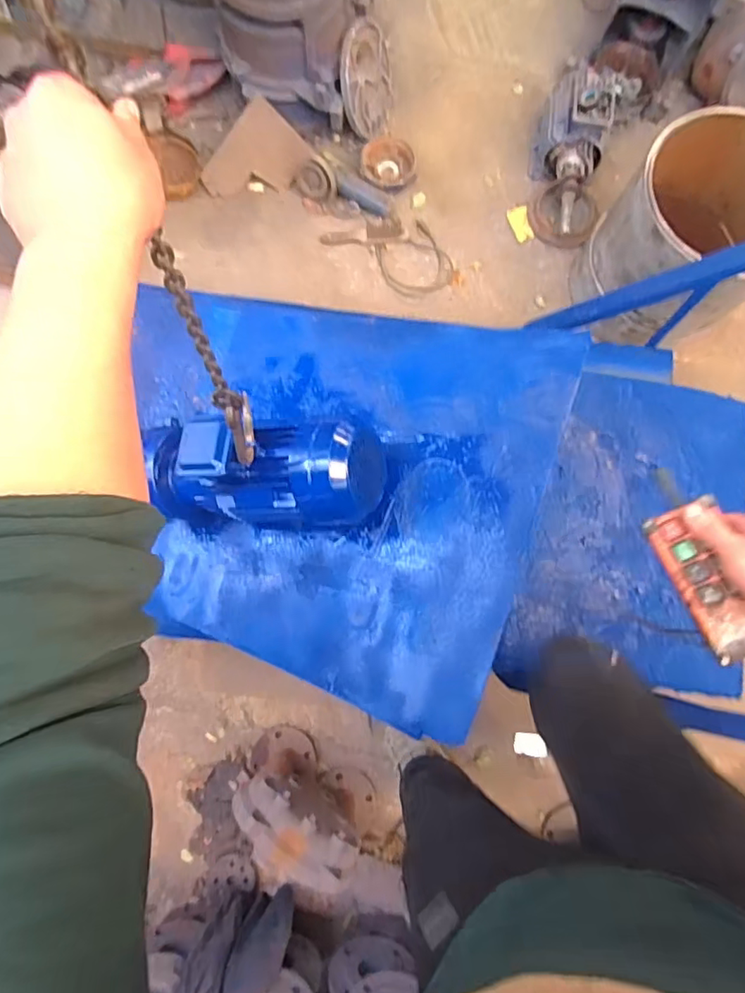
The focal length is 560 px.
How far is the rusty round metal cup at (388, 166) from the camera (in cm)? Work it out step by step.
Endpoints: (360, 163), (416, 163)
Physical size ~ 16.1 cm
Size in the image = 416 - 360 = 56 px
Distance = focal length * physical size / size in the image = 560 * 16.1 / 56 = 161.0 cm
